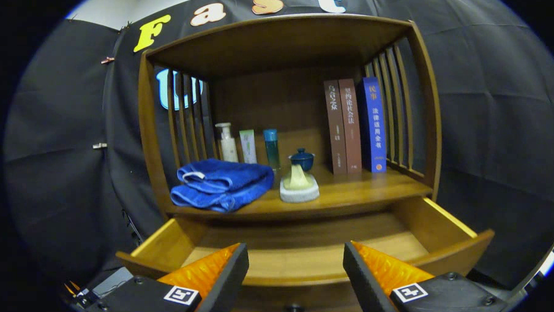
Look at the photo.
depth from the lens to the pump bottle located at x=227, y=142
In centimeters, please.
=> 57.7 centimeters
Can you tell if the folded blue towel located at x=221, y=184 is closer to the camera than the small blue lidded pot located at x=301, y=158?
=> Yes
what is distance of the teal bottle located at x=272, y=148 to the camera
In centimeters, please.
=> 56.7 centimeters
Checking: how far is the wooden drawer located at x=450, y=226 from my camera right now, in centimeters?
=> 19.7 centimeters
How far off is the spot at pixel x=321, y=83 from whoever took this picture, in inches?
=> 23.8 inches
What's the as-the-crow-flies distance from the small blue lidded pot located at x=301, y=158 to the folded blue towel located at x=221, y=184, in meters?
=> 0.240 meters
